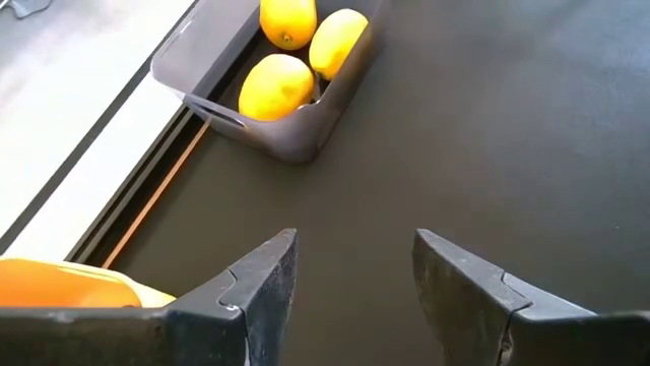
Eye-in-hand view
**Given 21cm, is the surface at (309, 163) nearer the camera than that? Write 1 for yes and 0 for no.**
0

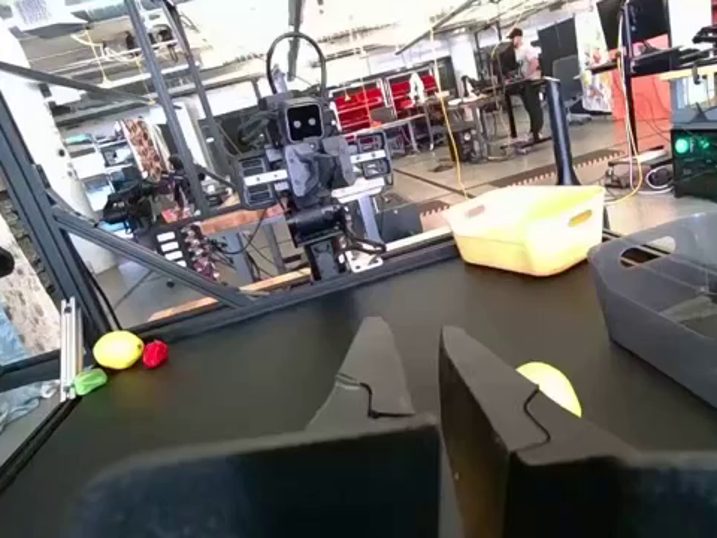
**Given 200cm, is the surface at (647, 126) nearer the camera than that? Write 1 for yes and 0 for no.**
0

